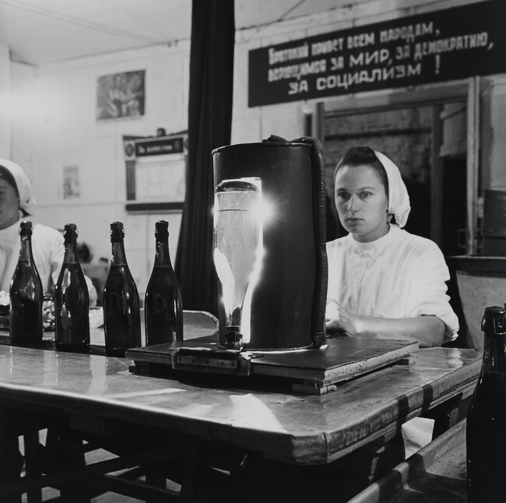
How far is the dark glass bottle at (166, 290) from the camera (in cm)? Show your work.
Opposite edges: (164, 220), (163, 344)
True size ≈ 27.8 cm
Size in pixels = √((164 − 163)² + (344 − 220)²) = 124 px
Focal length ≈ 580 px
Depth = focal length × true size / size in pixels = 580 × 27.8 / 124 = 130.0 cm
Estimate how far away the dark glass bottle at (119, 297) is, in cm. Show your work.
Opposite edges: (114, 221), (122, 357)
True size ≈ 30.7 cm
Size in pixels = √((122 − 114)² + (357 − 221)²) = 136 px
Depth = focal length × true size / size in pixels = 580 × 30.7 / 136 = 130.9 cm
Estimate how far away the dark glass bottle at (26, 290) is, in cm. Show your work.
Opposite edges: (26, 221), (26, 344)
True size ≈ 32.1 cm
Size in pixels = 344 − 221 = 123 px
Depth = focal length × true size / size in pixels = 580 × 32.1 / 123 = 151.4 cm
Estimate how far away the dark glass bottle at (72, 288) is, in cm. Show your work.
Opposite edges: (72, 224), (72, 351)
True size ≈ 31.3 cm
Size in pixels = 351 − 224 = 127 px
Depth = focal length × true size / size in pixels = 580 × 31.3 / 127 = 142.9 cm
